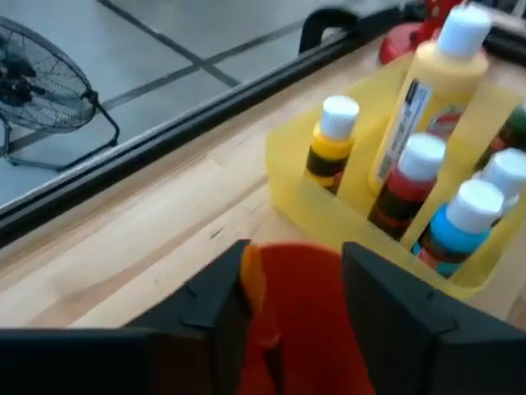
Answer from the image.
Laterally, the red-bodied paint bottle at (411, 179) lies away from the gripper tips by 3.6 inches right.
Lining my fingers up with the yellow tray at (331, 217) takes a sideways move of 1.5 inches right.
To reach the blue bottle at (455, 235), the hand has to go right.
In the pointing direction, the distance still to close between the jaws and the blue bottle at (455, 235) is 4.1 inches.
Along the gripper's pointing direction, the red-bodied paint bottle at (411, 179) lies ahead of the fingertips by 5.5 inches.
The gripper's remaining advance to be level with the yellow tray at (331, 217) is 5.8 inches.
